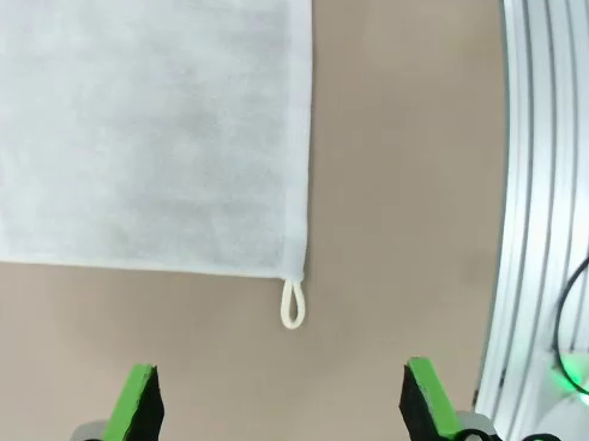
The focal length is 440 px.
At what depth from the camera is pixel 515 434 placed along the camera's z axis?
1.474 ft

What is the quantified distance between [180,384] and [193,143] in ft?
0.655

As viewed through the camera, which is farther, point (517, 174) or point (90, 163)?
point (517, 174)

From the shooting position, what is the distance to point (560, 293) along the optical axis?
428 millimetres

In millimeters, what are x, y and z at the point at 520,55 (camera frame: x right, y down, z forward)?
(246, -184, 411)

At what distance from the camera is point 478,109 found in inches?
11.68

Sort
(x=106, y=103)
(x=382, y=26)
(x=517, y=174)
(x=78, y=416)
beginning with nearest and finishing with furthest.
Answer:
(x=382, y=26)
(x=106, y=103)
(x=78, y=416)
(x=517, y=174)

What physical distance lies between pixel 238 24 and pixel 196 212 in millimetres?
150

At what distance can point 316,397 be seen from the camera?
1.082ft

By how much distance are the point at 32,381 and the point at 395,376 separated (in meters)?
0.349

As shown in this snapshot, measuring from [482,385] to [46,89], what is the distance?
1.821ft

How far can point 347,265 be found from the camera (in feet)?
1.044

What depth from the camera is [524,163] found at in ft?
1.385

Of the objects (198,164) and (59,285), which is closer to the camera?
(198,164)

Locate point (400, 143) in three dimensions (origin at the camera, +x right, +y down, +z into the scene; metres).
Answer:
(0.076, -0.056, 0.306)

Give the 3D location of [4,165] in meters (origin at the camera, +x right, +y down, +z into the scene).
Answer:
(-0.272, -0.056, 0.345)

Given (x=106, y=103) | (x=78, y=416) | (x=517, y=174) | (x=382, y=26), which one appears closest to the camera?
(x=382, y=26)

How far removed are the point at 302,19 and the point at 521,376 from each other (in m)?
0.446

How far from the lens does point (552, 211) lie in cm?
42.2

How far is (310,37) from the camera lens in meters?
0.306

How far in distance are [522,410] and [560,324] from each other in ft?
0.384

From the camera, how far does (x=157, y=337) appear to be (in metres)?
0.341

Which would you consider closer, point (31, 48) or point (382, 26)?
point (382, 26)
